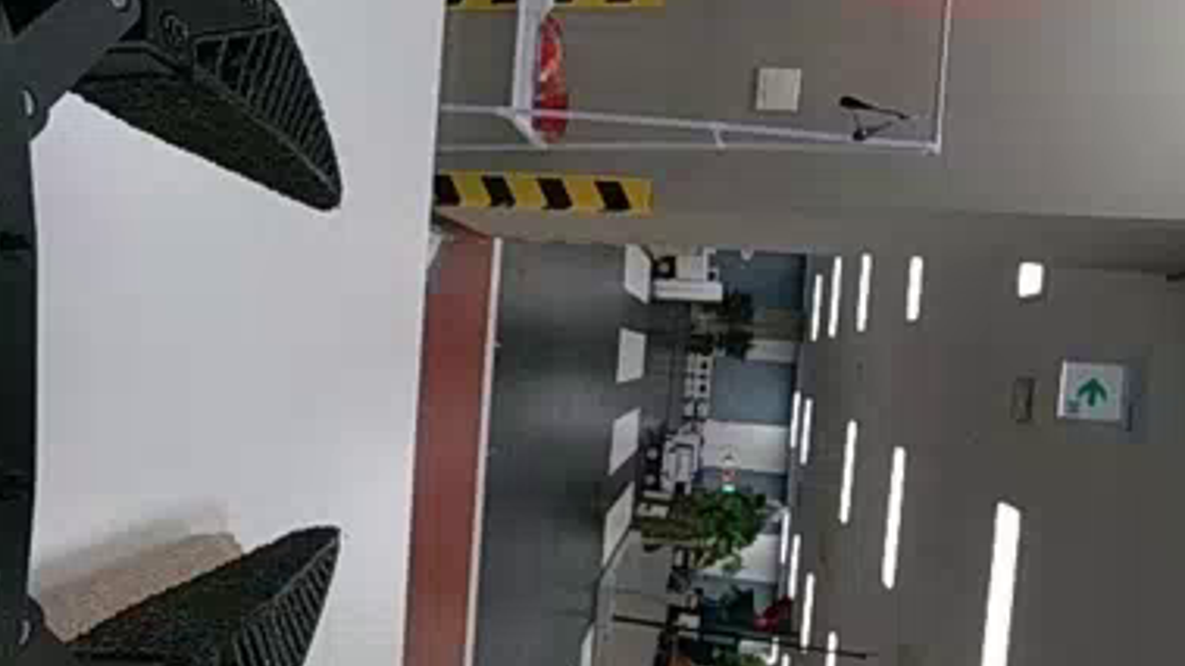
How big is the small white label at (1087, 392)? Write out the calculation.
Real size ≈ 23.8 cm
Endpoints: (1061, 392), (1124, 392)
Size in the image = 1124 − 1061 = 63 px
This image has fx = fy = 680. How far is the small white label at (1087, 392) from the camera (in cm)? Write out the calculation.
Depth = focal length × real size ÷ size in the image = 680 × 23.8 ÷ 63 = 256.9 cm
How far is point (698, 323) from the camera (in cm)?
1433.0
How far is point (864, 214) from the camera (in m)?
2.03
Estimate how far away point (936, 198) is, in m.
1.93
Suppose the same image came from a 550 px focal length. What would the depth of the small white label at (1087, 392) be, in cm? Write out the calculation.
Depth = focal length × real size ÷ size in the image = 550 × 23.8 ÷ 63 = 207.8 cm
